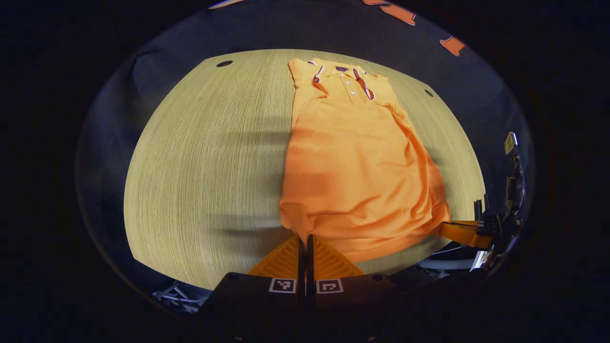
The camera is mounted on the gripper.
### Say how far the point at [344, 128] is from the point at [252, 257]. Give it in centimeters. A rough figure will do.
Approximately 25 centimeters

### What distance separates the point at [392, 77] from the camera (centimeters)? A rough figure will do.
Approximately 41 centimeters

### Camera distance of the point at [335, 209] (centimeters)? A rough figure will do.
Approximately 18 centimeters

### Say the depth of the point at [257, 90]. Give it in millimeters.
Approximately 266 millimeters

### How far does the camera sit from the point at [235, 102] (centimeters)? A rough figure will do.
Approximately 25 centimeters

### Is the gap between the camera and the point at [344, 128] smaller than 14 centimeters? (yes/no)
No

